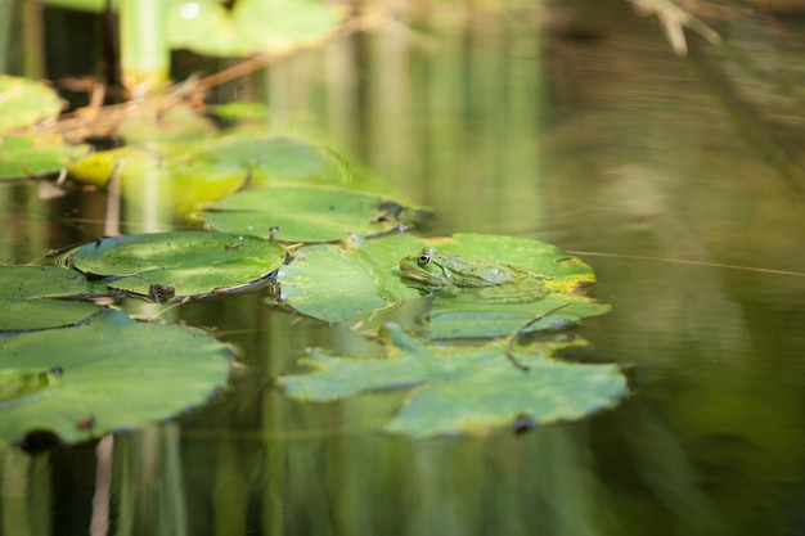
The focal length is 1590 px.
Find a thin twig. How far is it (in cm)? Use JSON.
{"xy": [522, 333], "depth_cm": 76.9}
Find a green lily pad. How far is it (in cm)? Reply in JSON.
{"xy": [463, 386], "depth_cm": 71.1}
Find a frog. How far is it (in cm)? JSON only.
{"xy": [471, 278], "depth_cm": 83.2}
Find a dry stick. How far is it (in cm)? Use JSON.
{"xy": [187, 88], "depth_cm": 124.4}
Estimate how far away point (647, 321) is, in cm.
80.8
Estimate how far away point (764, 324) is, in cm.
80.7
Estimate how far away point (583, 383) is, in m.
0.718
